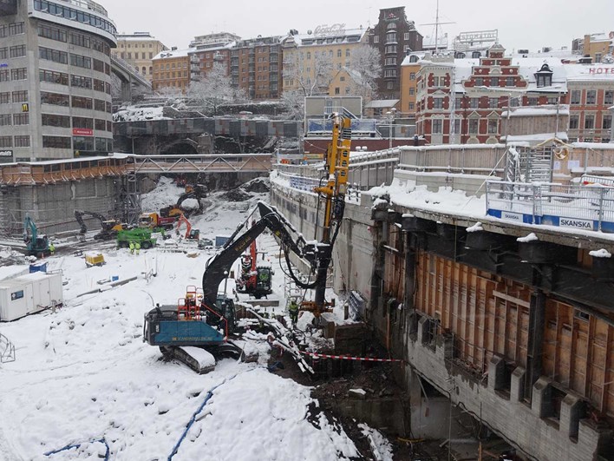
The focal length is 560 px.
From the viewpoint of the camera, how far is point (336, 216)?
2069 centimetres

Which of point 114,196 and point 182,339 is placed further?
point 114,196

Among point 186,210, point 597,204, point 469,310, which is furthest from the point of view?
point 186,210

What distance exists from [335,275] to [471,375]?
1232 cm

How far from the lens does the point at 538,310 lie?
38.3ft

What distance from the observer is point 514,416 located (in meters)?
12.3

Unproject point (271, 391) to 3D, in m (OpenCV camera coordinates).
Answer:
(-1.07, 4.75, 16.65)

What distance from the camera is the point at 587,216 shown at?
9.87m

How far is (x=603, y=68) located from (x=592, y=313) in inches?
1775

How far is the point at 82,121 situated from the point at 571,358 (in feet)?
208

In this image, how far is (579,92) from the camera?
4557cm

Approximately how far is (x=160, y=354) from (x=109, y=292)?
10.9 m

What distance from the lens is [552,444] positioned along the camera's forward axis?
1115 cm

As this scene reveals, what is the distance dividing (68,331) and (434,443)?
15.8m

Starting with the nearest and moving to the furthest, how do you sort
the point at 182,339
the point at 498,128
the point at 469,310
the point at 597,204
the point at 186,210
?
the point at 597,204
the point at 469,310
the point at 182,339
the point at 498,128
the point at 186,210

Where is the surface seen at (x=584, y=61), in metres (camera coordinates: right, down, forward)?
(30.06, -18.39, 63.05)

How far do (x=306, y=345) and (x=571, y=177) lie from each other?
9.61 m

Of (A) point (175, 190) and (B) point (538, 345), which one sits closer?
(B) point (538, 345)

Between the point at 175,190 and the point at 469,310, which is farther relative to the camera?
the point at 175,190

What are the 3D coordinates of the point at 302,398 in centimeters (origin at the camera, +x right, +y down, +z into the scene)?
(-15, 491, 1647)

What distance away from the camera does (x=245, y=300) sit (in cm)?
2508

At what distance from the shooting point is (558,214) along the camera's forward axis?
10.4 metres

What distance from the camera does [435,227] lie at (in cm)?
1577
